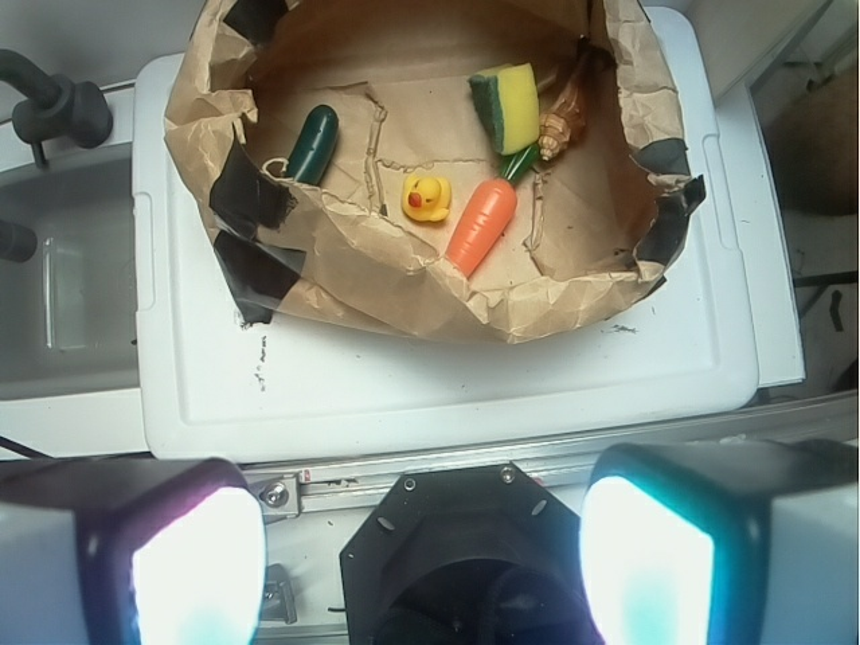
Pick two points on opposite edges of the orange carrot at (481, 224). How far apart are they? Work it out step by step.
Physical size ≈ 2.7 cm
Opposite edges: (463, 212), (499, 236)
Size in pixels = √((499 − 463)² + (236 − 212)²) = 43 px
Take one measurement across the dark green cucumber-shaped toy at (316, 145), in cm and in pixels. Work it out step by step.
Physical size ≈ 2.3 cm
Opposite edges: (299, 137), (332, 152)
Size in pixels = √((332 − 299)² + (152 − 137)²) = 36 px
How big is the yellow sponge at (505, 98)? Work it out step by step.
Physical size ≈ 4.8 cm
Opposite edges: (499, 68), (517, 150)
Size in pixels = √((517 − 499)² + (150 − 68)²) = 84 px
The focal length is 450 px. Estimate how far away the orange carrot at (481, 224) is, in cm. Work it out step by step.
Distance from the camera = focal length × physical size ÷ size in pixels = 450 × 2.7 ÷ 43 = 28.3 cm
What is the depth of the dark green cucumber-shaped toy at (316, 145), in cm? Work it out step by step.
Distance from the camera = focal length × physical size ÷ size in pixels = 450 × 2.3 ÷ 36 = 28.8 cm
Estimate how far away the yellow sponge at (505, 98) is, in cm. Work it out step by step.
Distance from the camera = focal length × physical size ÷ size in pixels = 450 × 4.8 ÷ 84 = 25.7 cm
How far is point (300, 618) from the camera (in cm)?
28.0
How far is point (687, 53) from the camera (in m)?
0.297
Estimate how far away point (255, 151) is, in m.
0.303
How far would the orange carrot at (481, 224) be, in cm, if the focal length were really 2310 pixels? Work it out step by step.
Distance from the camera = focal length × physical size ÷ size in pixels = 2310 × 2.7 ÷ 43 = 145.0 cm
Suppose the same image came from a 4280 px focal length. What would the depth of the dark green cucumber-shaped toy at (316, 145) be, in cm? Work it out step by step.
Distance from the camera = focal length × physical size ÷ size in pixels = 4280 × 2.3 ÷ 36 = 273.4 cm
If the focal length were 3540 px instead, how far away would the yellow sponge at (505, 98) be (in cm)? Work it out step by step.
Distance from the camera = focal length × physical size ÷ size in pixels = 3540 × 4.8 ÷ 84 = 202.3 cm
